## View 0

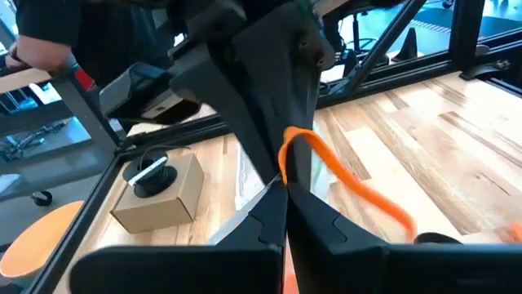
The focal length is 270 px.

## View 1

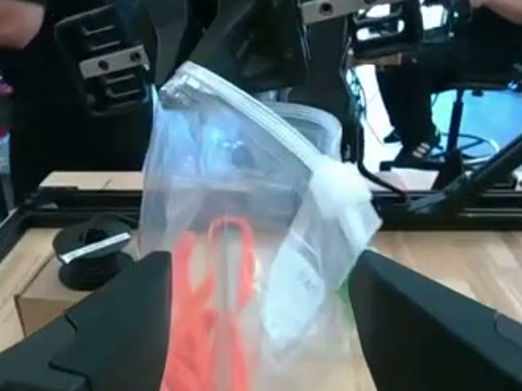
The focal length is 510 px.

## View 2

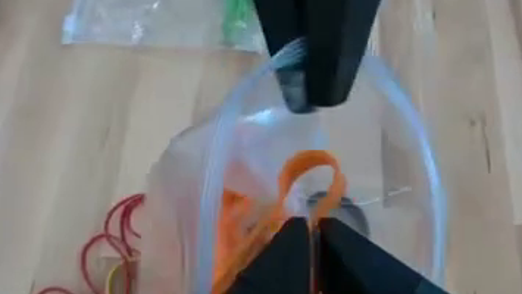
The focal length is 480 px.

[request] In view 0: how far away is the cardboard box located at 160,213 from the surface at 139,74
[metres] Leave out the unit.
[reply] 0.270
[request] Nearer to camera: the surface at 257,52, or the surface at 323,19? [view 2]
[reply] surface at 323,19
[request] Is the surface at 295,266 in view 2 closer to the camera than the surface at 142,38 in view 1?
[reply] Yes
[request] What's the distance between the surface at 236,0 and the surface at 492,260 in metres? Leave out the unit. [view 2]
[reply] 0.263
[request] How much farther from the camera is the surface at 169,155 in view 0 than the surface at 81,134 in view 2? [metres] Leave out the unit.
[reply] 0.214
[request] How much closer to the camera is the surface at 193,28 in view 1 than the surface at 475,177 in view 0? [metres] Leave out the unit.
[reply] 0.087
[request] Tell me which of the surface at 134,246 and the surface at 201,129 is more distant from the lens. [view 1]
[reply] surface at 134,246
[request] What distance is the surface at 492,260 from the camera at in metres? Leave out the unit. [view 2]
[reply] 0.297
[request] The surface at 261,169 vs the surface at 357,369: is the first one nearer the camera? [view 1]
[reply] Yes
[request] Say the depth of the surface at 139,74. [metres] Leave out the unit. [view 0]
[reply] 0.145
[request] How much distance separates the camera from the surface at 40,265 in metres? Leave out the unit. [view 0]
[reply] 0.456
